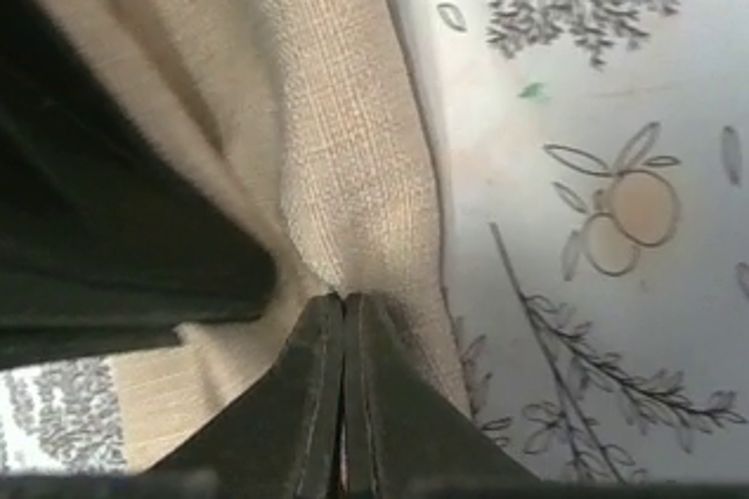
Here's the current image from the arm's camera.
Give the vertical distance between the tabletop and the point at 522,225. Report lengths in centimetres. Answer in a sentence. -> Measured up from the tabletop, the point at 522,225 is at 0.0 cm.
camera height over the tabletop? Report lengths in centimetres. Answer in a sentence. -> The lens's height over the tabletop is 11.0 cm.
